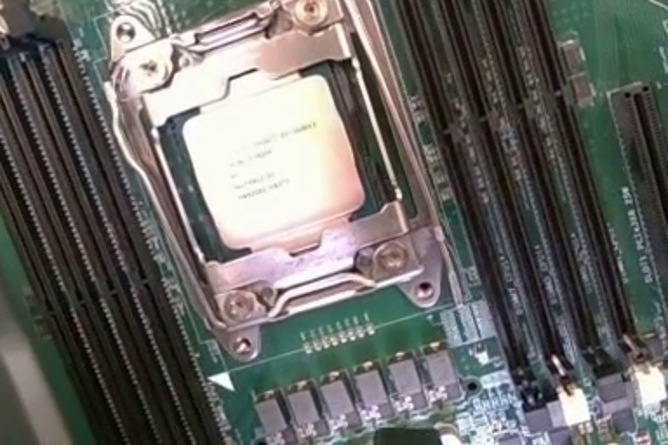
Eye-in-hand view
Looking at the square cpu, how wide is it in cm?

My estimate is 4.3 cm.

